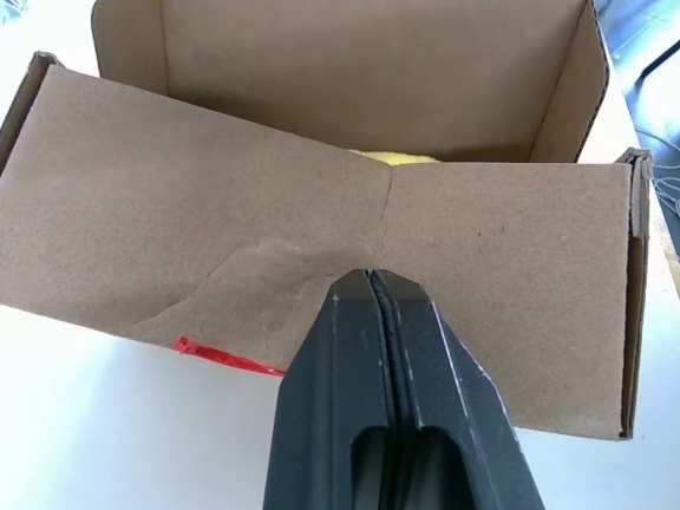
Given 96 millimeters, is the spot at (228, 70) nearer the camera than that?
No
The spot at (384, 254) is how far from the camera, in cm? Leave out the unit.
10.8
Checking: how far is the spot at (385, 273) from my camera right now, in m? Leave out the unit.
0.091
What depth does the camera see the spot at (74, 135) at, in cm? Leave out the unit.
11.1
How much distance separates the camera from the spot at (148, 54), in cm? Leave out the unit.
19.4
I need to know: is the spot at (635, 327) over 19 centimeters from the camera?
No
